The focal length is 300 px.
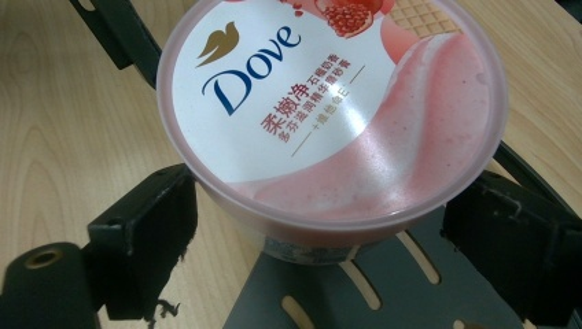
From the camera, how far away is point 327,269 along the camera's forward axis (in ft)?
0.582

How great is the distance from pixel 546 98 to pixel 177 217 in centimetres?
30.0

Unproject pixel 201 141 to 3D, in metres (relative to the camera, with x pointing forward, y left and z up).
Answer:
(0.068, 0.020, 0.005)

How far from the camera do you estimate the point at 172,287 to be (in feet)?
0.558

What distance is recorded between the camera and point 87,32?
24.5 cm

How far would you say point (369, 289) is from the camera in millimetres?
174

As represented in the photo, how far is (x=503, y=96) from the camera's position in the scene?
0.070m

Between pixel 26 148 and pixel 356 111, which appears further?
pixel 26 148

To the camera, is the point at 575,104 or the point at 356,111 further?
the point at 575,104

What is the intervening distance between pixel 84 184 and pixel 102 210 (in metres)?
0.023

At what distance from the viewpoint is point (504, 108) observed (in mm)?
69

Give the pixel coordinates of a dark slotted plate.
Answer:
(330, 294)

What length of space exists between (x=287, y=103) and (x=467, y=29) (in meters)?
0.052

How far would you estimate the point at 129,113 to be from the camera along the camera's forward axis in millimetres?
216

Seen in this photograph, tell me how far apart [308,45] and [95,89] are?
0.212m

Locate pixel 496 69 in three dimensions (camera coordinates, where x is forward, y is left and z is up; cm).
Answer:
(7.3, -5.1, 2.3)

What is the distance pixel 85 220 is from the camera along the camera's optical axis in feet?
0.599

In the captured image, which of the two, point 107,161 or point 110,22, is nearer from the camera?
point 110,22
